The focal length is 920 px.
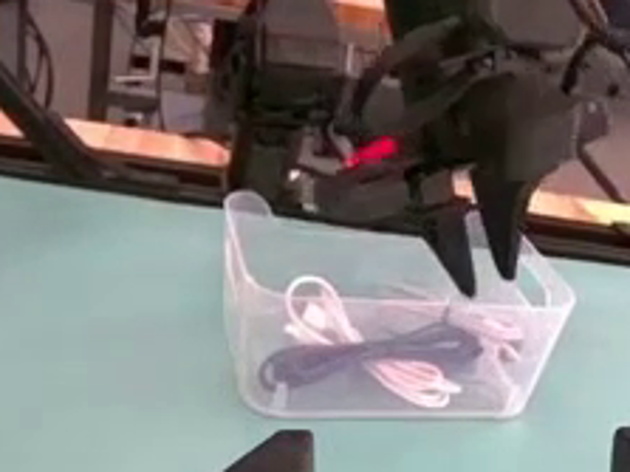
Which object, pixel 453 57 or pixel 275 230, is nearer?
pixel 453 57

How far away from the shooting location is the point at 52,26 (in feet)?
6.748

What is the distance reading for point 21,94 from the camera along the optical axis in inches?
27.66

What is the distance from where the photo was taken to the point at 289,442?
10.0 cm

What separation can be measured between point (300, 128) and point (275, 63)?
0.064 m

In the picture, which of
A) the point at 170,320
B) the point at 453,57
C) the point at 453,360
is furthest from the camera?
the point at 170,320

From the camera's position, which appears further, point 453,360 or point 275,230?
point 275,230

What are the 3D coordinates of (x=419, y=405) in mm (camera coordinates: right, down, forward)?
(61, 98, 526)

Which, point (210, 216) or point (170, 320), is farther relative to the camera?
point (210, 216)

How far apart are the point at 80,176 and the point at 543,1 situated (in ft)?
1.361

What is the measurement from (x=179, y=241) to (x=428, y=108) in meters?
0.274

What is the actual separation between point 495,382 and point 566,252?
0.270 metres

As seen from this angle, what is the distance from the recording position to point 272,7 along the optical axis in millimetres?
667

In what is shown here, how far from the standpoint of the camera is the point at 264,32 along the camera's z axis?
0.665 meters

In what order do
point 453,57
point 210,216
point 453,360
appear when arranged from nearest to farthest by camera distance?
point 453,57 → point 453,360 → point 210,216

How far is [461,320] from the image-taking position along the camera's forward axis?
503mm

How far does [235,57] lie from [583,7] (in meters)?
0.306

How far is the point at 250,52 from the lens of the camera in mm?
673

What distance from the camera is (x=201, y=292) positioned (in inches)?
24.47

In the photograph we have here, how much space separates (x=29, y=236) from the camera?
65.4 centimetres

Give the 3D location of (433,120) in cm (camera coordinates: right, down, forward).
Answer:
(6.1, -5.8, 47.3)

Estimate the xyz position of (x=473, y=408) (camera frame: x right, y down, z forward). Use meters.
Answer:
(0.094, 0.102, 0.535)

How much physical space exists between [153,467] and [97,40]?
5.175 feet
